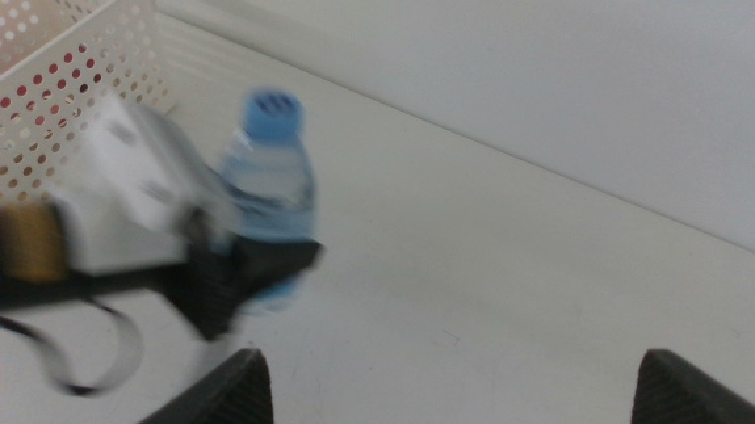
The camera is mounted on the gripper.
1. Is the bottle right of the gripper or left of it?
I'd say left.
2. How far forward of the tool tip is the bottle, along the tool axis?
231 mm ahead.
